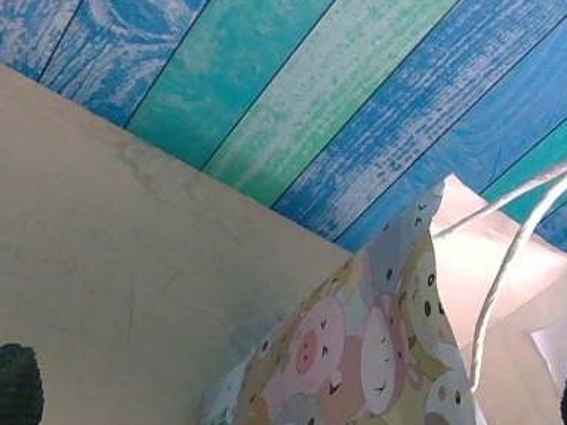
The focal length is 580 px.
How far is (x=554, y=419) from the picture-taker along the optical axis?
321mm

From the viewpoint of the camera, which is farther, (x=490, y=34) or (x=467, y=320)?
(x=490, y=34)

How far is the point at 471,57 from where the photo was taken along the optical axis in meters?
0.57

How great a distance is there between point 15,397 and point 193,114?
1.754 ft

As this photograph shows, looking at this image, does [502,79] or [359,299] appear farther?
[502,79]

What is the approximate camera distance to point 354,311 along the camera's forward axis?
30.1 centimetres

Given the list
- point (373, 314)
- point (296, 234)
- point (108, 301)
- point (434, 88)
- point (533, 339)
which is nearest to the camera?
point (373, 314)

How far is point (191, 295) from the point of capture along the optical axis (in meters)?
0.51

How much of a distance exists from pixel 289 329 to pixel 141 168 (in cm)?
27.7

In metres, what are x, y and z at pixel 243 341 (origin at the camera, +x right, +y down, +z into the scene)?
(-0.035, 0.111, 0.513)

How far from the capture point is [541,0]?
1.734ft

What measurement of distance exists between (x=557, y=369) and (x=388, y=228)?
0.13 metres

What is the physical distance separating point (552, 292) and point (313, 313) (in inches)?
5.74

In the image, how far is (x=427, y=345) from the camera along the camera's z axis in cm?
22.7

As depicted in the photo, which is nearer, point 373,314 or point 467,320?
point 373,314

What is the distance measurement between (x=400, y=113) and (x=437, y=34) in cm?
9.3

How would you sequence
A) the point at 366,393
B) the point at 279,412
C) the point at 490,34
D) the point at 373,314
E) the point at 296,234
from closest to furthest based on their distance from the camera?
the point at 366,393, the point at 373,314, the point at 279,412, the point at 490,34, the point at 296,234

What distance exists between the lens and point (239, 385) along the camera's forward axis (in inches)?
15.82

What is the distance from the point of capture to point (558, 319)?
1.112 feet

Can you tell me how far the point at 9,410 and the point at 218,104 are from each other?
0.53 metres

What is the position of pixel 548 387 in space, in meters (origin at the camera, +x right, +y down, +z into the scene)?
(0.151, 0.099, 0.331)

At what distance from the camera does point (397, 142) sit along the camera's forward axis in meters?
0.63

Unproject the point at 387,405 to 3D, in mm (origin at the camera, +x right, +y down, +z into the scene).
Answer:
(44, 81, 247)
